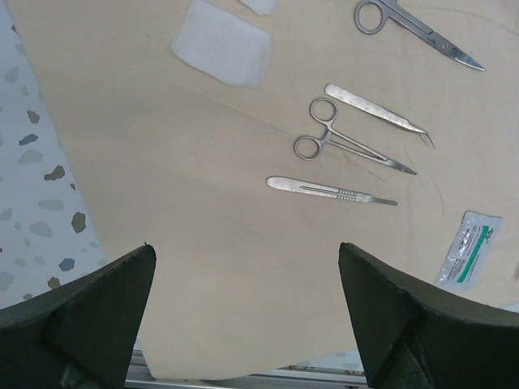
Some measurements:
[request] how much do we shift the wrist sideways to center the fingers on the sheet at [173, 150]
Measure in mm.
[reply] 70 mm left
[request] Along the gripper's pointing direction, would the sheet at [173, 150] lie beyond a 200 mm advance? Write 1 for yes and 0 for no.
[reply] 0
